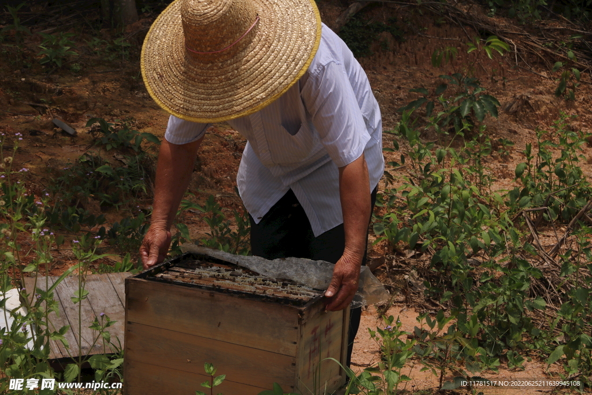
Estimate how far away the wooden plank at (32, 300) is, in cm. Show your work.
Edge pixels: (46, 274), (46, 328)
Actual span ~ 24.9 cm
Span in pixels = 328 - 274 = 54 px
Focal length ~ 570 px
Depth = focal length * actual span / span in pixels = 570 * 24.9 / 54 = 262.8 cm
